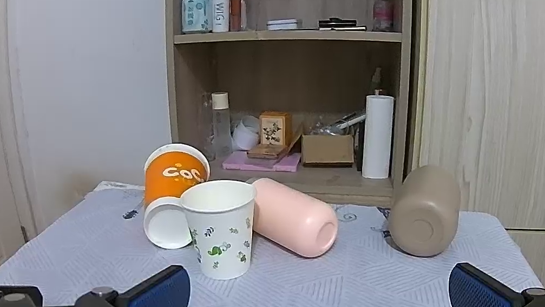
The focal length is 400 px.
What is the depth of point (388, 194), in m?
0.81
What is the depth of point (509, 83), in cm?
66.3
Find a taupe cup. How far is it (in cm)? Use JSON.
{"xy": [425, 210], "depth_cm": 40.1}
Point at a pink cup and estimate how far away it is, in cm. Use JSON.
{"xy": [296, 215], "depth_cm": 40.8}
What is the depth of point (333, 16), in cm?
97.3
